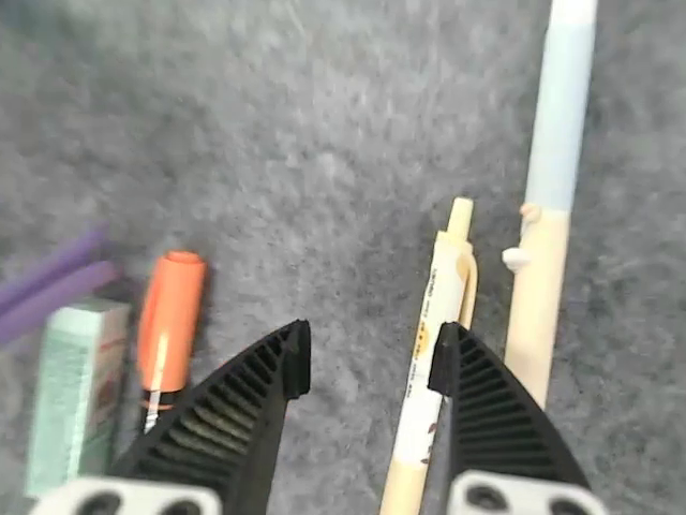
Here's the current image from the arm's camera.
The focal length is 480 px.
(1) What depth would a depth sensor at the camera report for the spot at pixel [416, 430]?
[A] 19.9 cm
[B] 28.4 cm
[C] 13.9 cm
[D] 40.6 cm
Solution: C
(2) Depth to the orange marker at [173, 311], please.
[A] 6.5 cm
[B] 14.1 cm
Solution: B
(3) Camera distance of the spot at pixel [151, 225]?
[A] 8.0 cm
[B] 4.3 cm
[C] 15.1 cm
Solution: C
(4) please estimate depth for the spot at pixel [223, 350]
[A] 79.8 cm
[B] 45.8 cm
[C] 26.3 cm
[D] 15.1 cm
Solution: D
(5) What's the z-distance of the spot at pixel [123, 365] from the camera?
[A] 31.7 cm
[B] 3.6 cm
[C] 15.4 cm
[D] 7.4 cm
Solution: C
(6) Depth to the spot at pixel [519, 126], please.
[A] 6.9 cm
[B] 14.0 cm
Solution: B
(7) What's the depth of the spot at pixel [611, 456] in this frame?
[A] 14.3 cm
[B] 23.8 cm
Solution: A
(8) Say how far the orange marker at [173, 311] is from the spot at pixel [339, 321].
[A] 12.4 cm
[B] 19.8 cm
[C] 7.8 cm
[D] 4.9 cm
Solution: D
